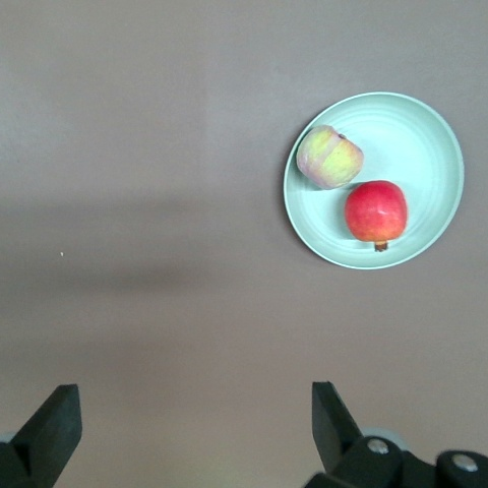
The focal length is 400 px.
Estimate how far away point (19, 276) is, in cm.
57.4
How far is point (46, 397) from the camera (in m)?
0.617
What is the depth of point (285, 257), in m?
0.548
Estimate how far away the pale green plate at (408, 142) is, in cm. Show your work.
Real span ≈ 22.4 cm
Edges: (284, 180), (463, 180)
Apparent span = 463 - 284 = 179 px
Depth = focal length · real span / apparent span = 400 · 22.4 / 179 = 50.1 cm
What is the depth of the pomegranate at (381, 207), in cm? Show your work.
Real span ≈ 7.7 cm
Edges: (354, 235), (400, 189)
Apparent span = √((400 - 354)² + (235 - 189)²) = 65 px
Depth = focal length · real span / apparent span = 400 · 7.7 / 65 = 47.4 cm
